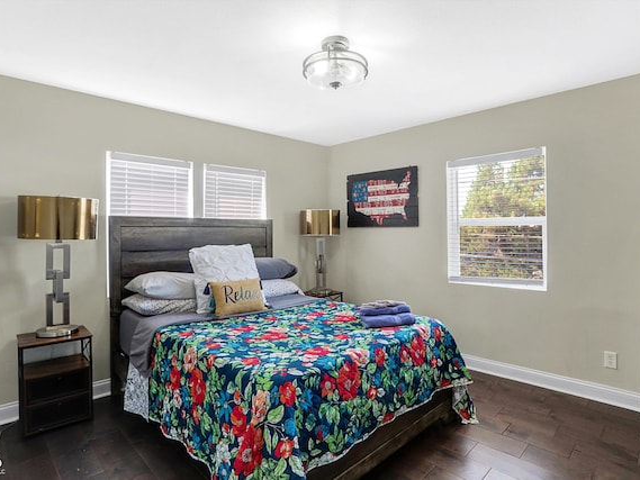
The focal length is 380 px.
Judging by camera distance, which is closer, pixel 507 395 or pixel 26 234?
pixel 26 234

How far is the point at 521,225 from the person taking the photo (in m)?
3.23

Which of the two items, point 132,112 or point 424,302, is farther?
point 424,302

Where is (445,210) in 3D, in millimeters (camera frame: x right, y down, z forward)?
(1234, -285, 3688)

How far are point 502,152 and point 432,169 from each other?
0.68m

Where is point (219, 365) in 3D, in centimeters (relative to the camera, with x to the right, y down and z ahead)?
(-48, 61, 185)

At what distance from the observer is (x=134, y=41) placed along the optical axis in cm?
222

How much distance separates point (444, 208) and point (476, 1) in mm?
2115

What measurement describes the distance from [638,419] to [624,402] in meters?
0.20

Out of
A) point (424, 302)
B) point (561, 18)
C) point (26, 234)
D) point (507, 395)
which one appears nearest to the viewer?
point (561, 18)

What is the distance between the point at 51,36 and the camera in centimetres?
219

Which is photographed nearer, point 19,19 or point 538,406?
point 19,19

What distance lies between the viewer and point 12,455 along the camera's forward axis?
2.26 m

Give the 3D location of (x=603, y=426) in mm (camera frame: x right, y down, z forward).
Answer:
(1851, 1218, 2435)

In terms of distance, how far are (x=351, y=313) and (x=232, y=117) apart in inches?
85.8

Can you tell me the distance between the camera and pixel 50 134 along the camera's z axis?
2870 mm

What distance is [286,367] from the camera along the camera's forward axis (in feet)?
5.70

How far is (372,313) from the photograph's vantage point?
2529 mm

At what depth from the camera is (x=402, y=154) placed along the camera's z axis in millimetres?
4037

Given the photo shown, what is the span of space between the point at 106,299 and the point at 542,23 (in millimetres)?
3531

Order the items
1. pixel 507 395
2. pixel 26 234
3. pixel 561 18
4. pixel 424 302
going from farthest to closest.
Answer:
pixel 424 302, pixel 507 395, pixel 26 234, pixel 561 18

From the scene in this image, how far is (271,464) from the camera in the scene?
4.94ft

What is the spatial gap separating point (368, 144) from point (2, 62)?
320 centimetres
